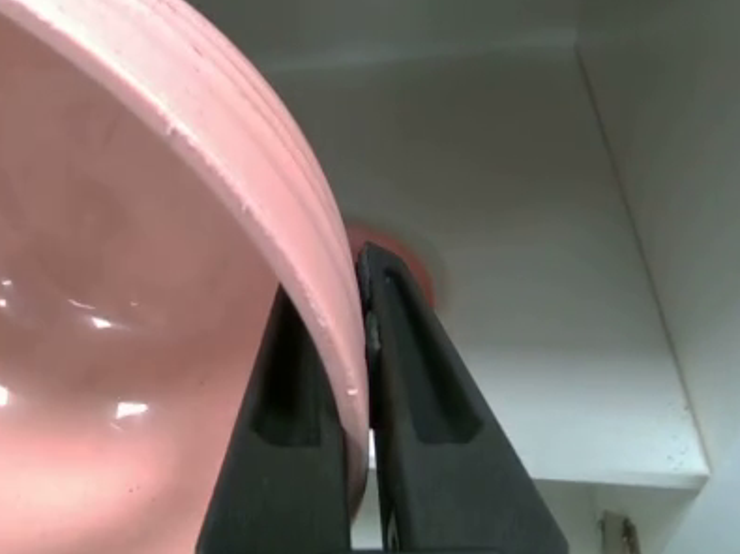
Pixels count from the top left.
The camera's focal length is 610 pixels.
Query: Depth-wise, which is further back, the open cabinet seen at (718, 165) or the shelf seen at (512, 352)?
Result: shelf
